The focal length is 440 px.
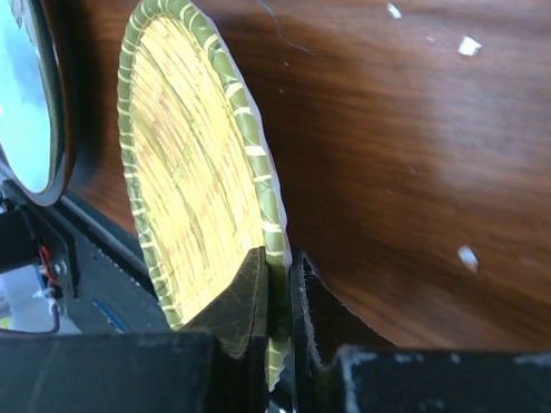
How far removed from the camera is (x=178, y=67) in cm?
19.3

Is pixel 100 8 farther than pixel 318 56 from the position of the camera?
Yes

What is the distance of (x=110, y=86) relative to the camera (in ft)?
0.953

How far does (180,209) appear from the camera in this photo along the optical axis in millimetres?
233

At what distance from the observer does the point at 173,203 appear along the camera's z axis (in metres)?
0.238

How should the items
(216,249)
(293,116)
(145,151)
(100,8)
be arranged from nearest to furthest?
(293,116) < (216,249) < (145,151) < (100,8)

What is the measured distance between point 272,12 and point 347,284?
114mm

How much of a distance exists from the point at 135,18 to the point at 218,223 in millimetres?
99

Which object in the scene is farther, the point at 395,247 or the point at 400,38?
the point at 395,247

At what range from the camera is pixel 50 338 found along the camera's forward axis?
0.035 metres

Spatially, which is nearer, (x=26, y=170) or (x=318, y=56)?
(x=318, y=56)

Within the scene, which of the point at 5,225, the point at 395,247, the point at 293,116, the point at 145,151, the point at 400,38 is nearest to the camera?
the point at 400,38

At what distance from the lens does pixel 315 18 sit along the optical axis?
0.521ft

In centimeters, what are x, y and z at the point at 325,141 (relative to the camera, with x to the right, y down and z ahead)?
(2.0, -2.5, 17.0)

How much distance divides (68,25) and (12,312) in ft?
2.021

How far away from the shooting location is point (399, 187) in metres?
0.151

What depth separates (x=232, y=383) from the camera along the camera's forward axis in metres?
0.046

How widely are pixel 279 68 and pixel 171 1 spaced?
48 mm

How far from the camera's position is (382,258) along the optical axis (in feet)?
0.539

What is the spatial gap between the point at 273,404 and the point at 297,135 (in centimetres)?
15.2

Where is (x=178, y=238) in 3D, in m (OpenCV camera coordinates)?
(-0.053, 0.018, 0.241)

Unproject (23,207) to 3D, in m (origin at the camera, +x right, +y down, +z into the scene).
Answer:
(-0.271, 0.001, 0.475)

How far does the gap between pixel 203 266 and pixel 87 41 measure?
0.186m
